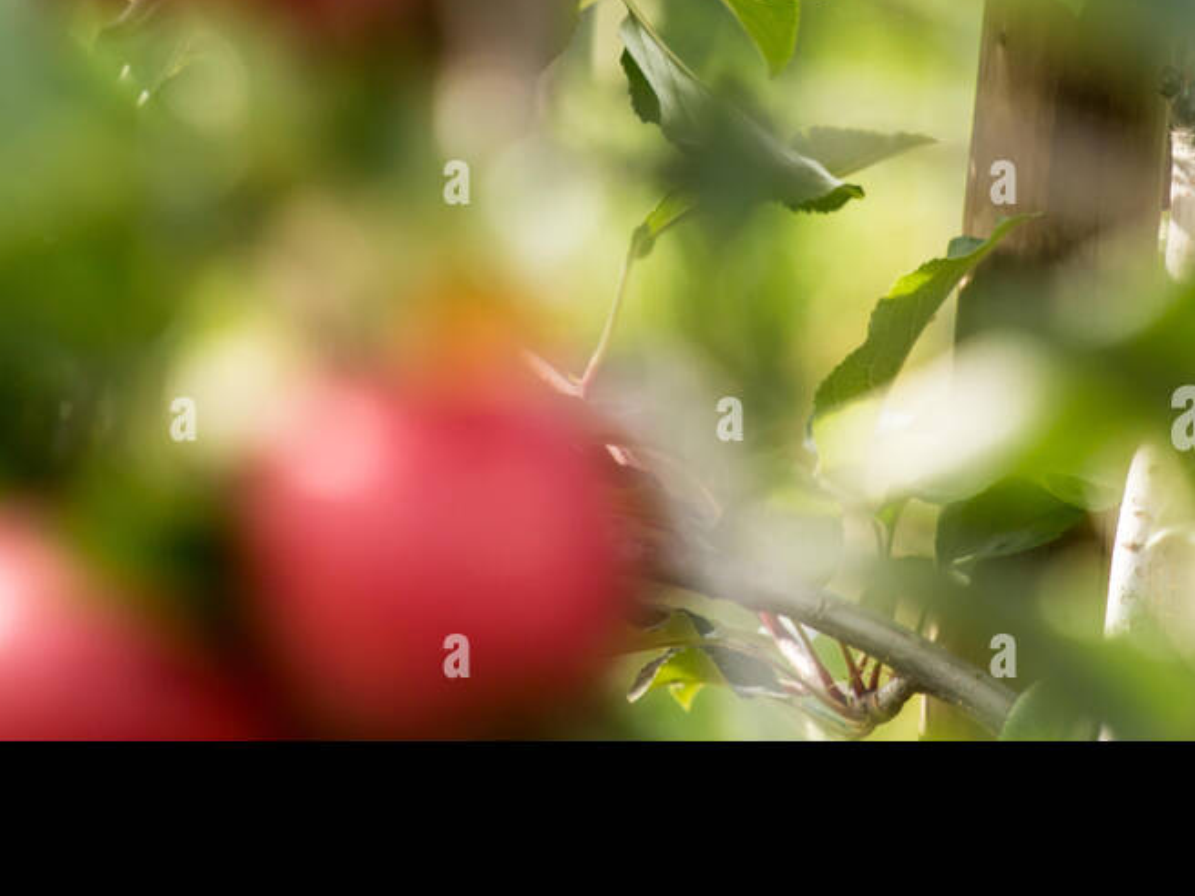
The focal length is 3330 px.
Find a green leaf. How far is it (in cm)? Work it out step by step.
Position in the image: (722, 133)
Opposite edges: (620, 59), (826, 212)
Size in the image = √((826 - 620)² + (212 - 59)²) = 257 px
True size ≈ 7.5 cm
Depth = focal length · true size / size in the image = 3330 · 7.5 / 257 = 97.2 cm
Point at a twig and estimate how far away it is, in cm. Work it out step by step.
Position in the image: (857, 632)
Opposite edges: (674, 558), (1010, 712)
Size in the image = √((1010 - 674)² + (712 - 558)²) = 370 px
True size ≈ 10.5 cm
Depth = focal length · true size / size in the image = 3330 · 10.5 / 370 = 94.5 cm
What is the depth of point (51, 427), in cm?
51.6
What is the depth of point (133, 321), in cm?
50.1
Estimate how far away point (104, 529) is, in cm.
51.0
